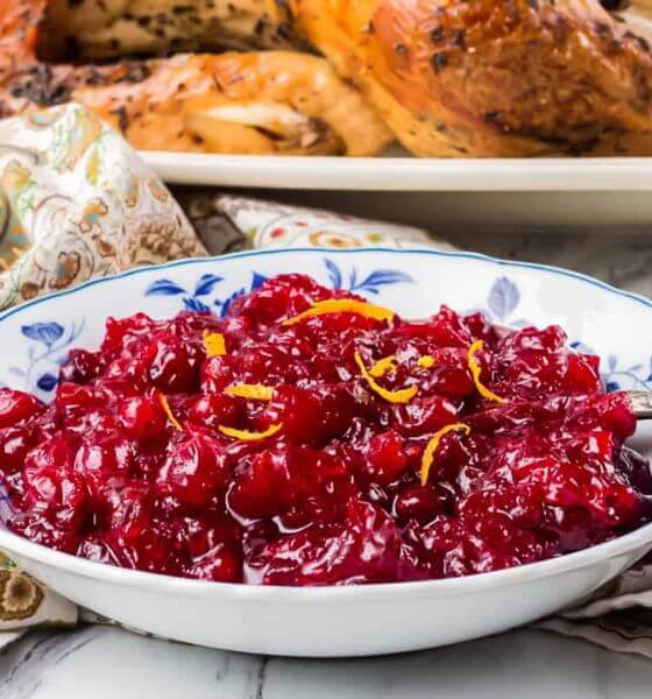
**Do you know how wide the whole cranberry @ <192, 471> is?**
0.6 in

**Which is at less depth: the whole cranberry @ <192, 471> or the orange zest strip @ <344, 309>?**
the whole cranberry

